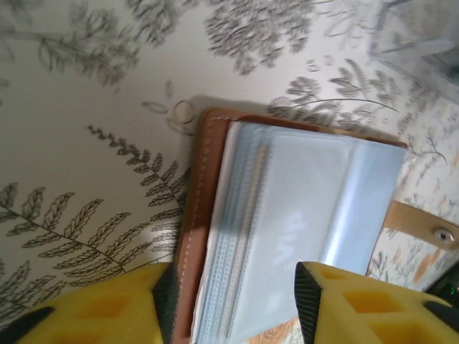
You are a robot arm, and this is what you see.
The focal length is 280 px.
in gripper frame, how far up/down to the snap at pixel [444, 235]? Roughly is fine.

0.05 metres down

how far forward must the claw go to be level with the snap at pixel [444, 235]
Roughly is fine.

0.08 metres

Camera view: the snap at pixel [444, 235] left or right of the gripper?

right

